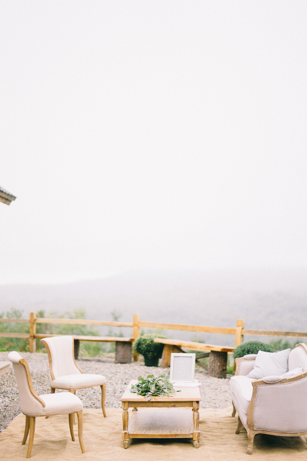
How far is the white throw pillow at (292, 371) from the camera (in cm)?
338.5
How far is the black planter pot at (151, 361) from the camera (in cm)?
725.4
